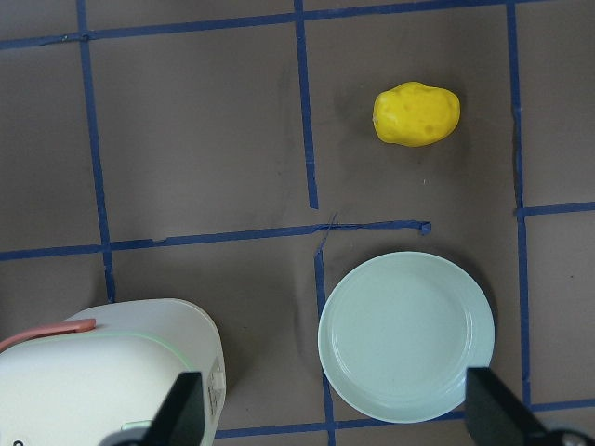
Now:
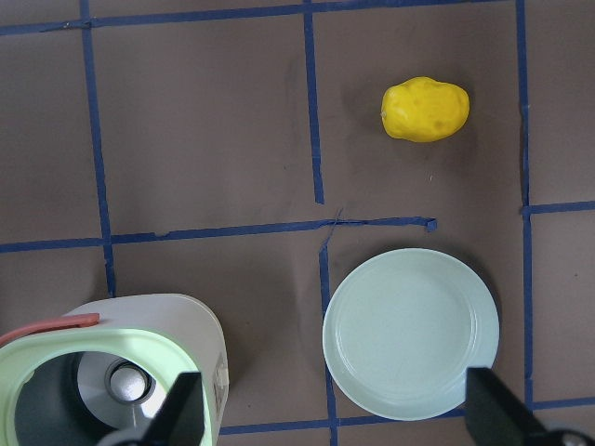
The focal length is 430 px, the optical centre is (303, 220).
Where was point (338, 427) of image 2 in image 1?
[336, 430]
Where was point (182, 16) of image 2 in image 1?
[177, 26]
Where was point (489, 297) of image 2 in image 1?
[484, 299]
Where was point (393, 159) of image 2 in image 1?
[386, 163]
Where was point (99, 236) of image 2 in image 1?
[99, 243]
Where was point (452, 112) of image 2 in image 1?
[442, 117]
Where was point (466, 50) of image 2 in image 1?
[457, 55]
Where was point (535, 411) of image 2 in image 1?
[534, 412]
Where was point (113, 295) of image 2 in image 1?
[113, 300]
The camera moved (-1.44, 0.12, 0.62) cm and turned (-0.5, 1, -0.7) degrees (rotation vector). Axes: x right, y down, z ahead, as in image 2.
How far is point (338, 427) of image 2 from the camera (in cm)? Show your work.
Same point in image 1: (336, 430)
Lens distortion: small
With the camera's turn undone = (336, 430) rotated by (0.5, -1, 0.7) degrees = (326, 425)
Disparity in x = 326 - 338 = -12 px
Pixels from centre = 326 - 303 = 23 px
Depth = (focal length · move right - pixels from centre · move ahead) / disparity = (430 · (-1.44) - 23 · 0.62) / (-12) = (-619.2 - 14.26) / (-12) = -633.46 / (-12) = 52.8 cm
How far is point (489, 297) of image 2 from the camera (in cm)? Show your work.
Same point in image 1: (484, 299)
Lens distortion: small
With the camera's turn undone = (484, 299) rotated by (0.5, -1, 0.7) degrees = (474, 297)
Disparity in x = 474 - 489 = -15 px
Pixels from centre = 474 - 303 = 171 px
Depth = (focal length · move right - pixels from centre · move ahead) / disparity = (430 · (-1.44) - 171 · 0.62) / (-15) = (-619.2 - 106.02) / (-15) = -725.22 / (-15) = 48.3 cm
